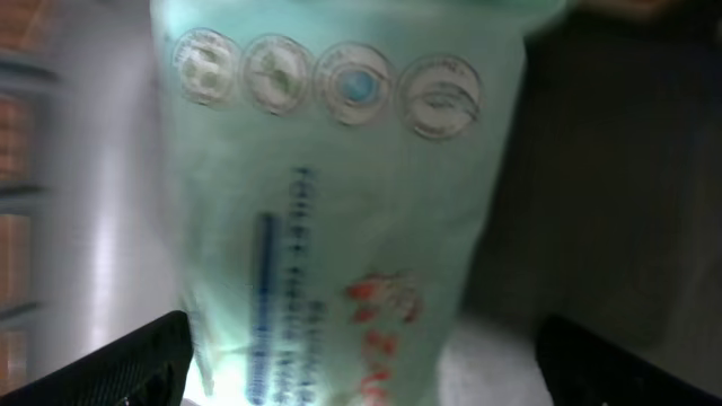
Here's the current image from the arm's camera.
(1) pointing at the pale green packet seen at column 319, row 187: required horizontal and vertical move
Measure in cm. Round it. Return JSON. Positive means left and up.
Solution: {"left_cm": 1, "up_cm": 4}
